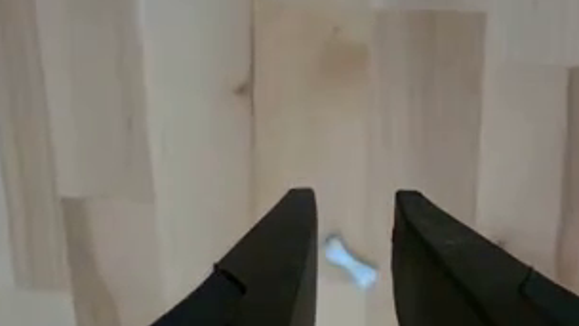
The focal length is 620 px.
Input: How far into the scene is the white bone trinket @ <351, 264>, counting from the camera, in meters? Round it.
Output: Approximately 0.26 m.
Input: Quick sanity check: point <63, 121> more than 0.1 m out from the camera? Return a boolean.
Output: true
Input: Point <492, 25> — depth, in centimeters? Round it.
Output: I'd estimate 22 cm.
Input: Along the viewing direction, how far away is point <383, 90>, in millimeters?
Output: 236 mm, roughly.
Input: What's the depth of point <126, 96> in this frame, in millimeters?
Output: The depth is 254 mm.
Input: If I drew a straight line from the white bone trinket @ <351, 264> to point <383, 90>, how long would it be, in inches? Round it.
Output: Around 3 in.
